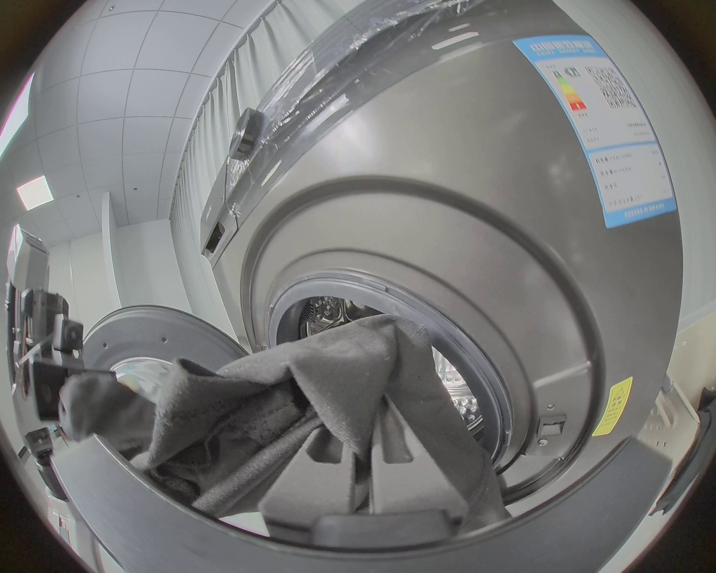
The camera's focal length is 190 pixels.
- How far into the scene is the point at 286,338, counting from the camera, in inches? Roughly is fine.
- Approx. 11 inches
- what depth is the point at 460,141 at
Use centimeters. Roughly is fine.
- Approx. 8 centimeters
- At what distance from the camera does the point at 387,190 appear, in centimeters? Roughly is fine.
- Approx. 11 centimeters
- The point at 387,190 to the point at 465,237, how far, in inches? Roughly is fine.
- Approx. 2 inches
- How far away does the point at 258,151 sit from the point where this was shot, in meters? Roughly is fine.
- Approx. 0.15 meters
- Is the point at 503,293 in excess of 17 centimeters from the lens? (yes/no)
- No
